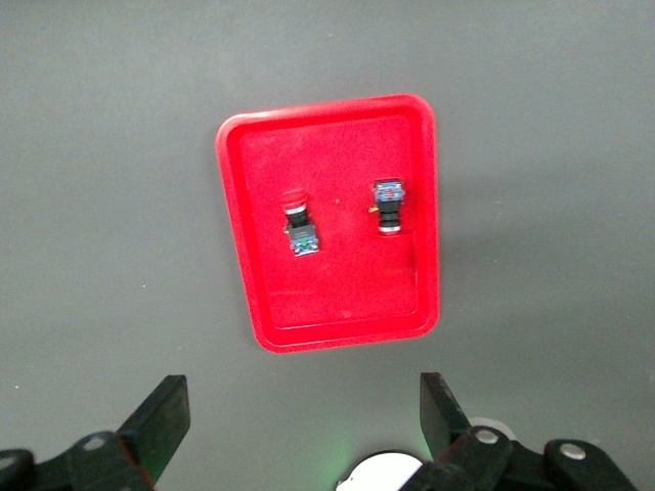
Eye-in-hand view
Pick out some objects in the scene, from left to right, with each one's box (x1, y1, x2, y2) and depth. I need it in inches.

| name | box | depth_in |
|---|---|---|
| red plastic tray | [216, 95, 438, 353] | 22.7 |
| small toy figure | [372, 179, 405, 234] | 19.8 |

